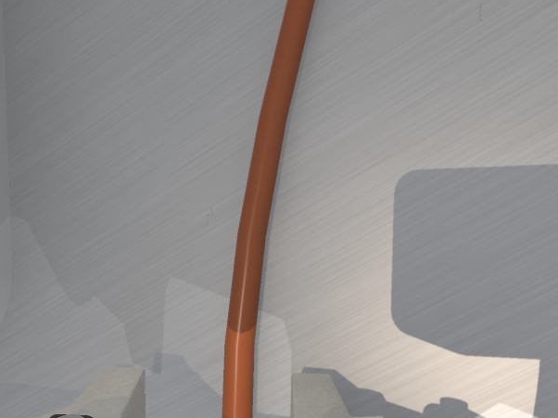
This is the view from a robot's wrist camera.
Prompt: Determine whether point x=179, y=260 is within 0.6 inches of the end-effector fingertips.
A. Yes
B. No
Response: B

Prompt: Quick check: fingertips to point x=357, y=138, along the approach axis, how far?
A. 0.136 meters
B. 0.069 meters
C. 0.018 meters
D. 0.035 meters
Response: C

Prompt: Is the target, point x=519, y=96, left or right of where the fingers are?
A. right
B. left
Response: A

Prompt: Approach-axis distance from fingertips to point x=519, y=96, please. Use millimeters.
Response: 10 millimeters

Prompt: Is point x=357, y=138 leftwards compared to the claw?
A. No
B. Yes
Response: A

